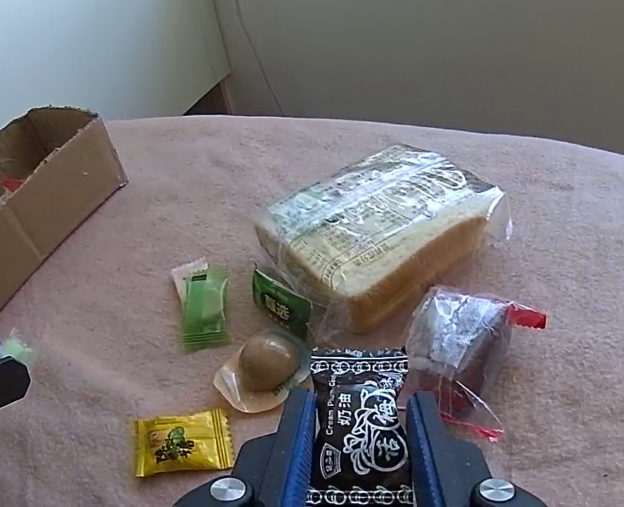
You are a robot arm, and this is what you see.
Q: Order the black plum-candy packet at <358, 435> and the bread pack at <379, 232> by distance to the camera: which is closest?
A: black plum-candy packet
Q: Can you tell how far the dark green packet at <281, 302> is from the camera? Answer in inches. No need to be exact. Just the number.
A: 8
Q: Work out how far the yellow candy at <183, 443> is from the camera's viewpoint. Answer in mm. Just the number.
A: 177
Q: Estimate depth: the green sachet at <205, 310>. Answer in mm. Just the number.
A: 230
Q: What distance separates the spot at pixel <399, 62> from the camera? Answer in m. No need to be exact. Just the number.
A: 0.67
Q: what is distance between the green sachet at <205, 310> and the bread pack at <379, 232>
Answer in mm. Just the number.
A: 97
